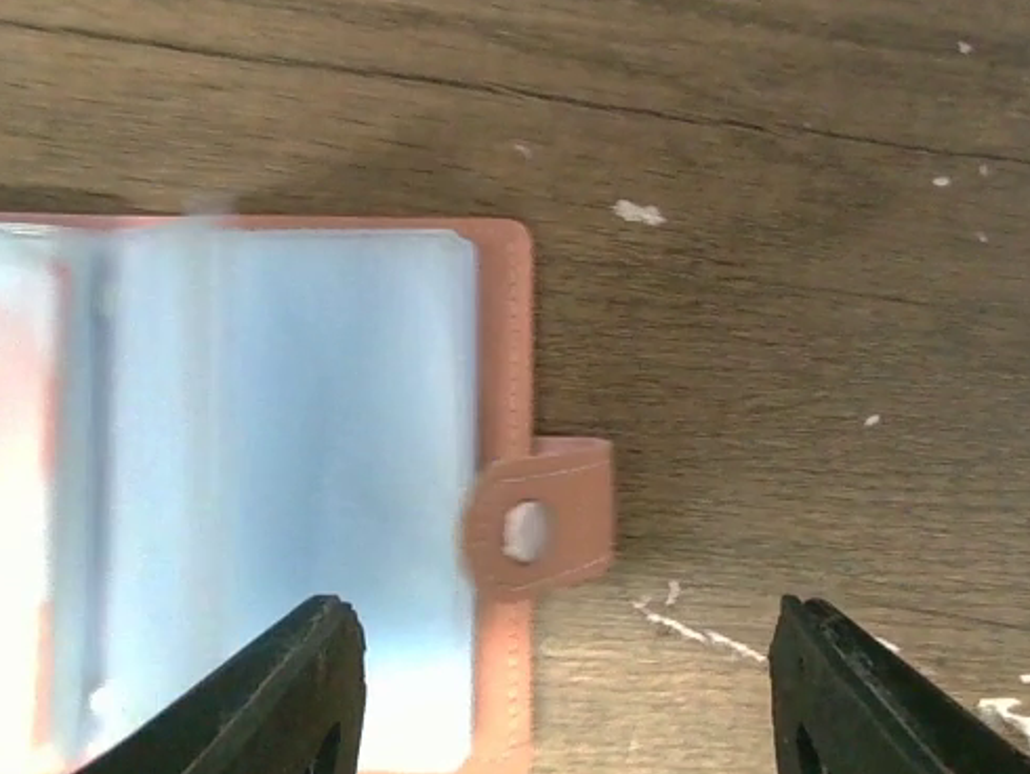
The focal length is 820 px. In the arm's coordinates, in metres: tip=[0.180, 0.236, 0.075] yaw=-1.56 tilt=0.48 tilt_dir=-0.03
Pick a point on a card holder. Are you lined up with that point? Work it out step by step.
Card holder: pixel (532, 528)
Going straight down, the gripper lands at: (560, 560)
Gap right in the image ≈ -0.005 m
Gap up in the image ≈ 0.007 m
Image right, in the arm's axes = (cos(yaw), sin(yaw)) = (cos(-1.56), sin(-1.56)) = (0.011, -1.000)
Image up, in the arm's axes = (-sin(yaw), cos(yaw)) = (1.000, 0.011)
Move = gap right · image right + gap up · image up = -0.005 · (0.011, -1.000) + 0.007 · (1.000, 0.011) = (0.007, 0.005) m
New position = tip + move = (0.180, 0.236) + (0.007, 0.005) = (0.187, 0.241) m
Length of the move = √(0.007² + 0.005²) = 0.009 m
Lined up (within 0.02 m)? 0.009 < 0.02, so yes
